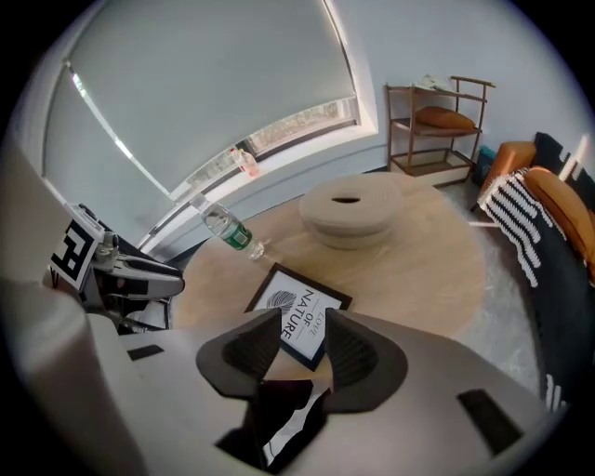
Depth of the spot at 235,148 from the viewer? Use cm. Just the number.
106.0

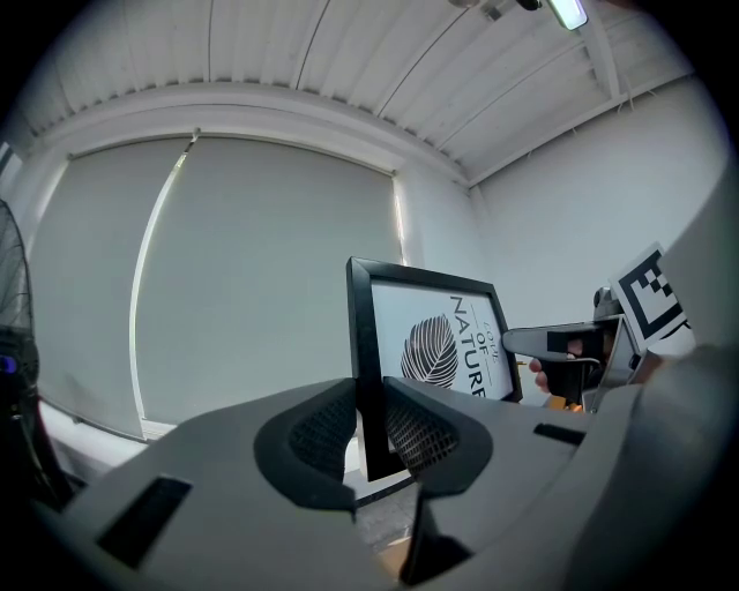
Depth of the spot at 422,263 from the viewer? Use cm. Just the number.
142.4

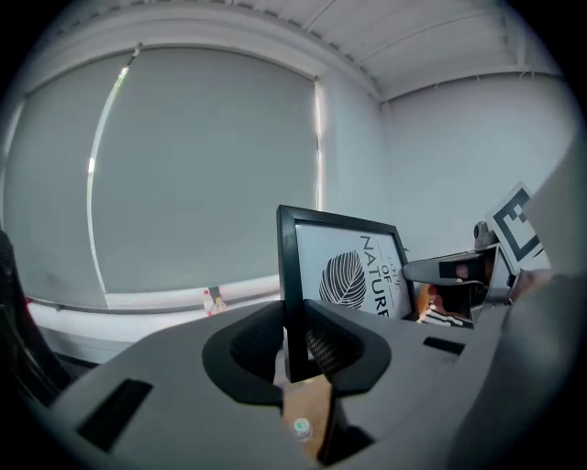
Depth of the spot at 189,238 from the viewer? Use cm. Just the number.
89.5

